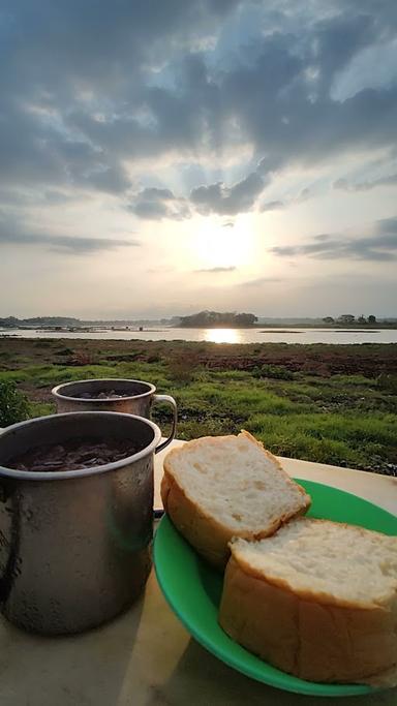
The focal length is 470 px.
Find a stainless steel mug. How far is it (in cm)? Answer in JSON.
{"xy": [116, 404], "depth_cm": 32.3}
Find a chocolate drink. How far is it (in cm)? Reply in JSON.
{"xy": [73, 454], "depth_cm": 26.2}
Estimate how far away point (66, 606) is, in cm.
21.9
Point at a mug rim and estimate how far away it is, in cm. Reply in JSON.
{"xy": [102, 399], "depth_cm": 32.5}
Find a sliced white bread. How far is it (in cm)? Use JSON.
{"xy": [227, 493], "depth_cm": 28.9}
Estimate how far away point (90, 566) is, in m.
0.22
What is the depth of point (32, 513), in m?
0.21
